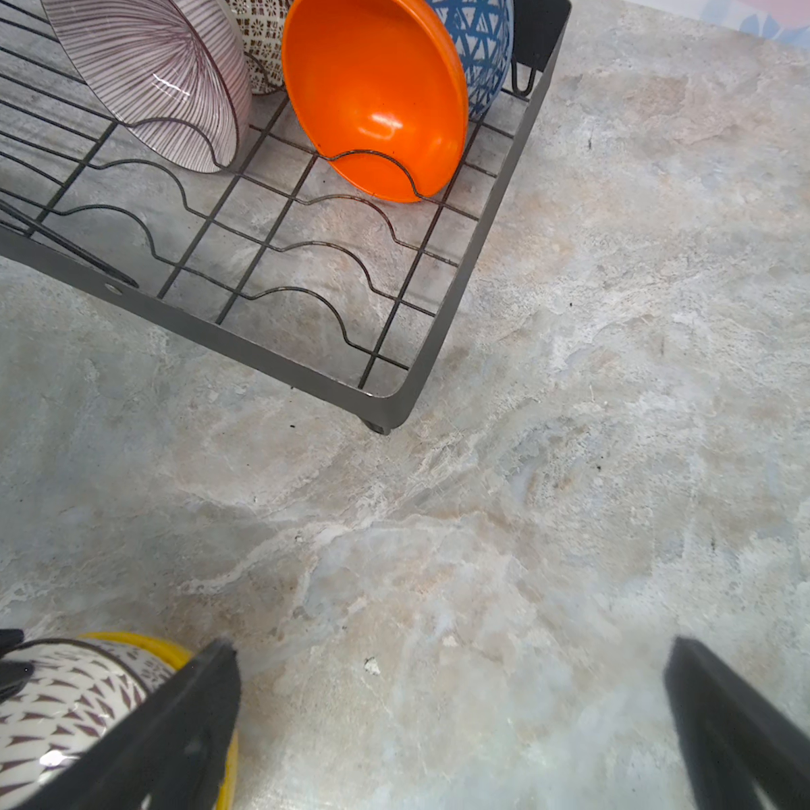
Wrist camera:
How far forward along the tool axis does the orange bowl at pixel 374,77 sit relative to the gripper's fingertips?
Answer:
26.0 centimetres
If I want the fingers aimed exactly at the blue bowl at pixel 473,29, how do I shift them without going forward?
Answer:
1.5 centimetres right, 14.9 centimetres up
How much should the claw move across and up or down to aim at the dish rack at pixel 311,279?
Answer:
8.9 centimetres left, 2.3 centimetres up
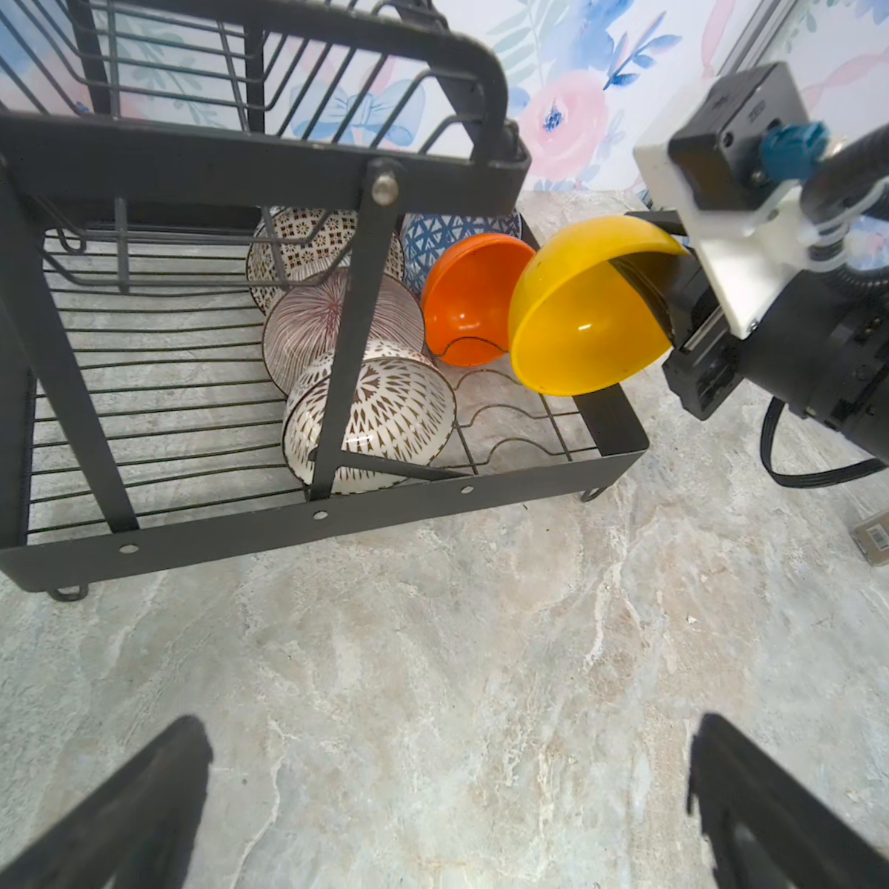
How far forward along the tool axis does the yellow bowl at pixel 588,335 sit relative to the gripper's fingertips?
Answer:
24.4 centimetres
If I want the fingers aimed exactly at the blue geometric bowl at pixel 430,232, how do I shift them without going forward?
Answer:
1.2 centimetres left, 5.7 centimetres up
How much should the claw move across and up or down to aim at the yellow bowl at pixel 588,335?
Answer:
8.9 centimetres right, 1.1 centimetres up
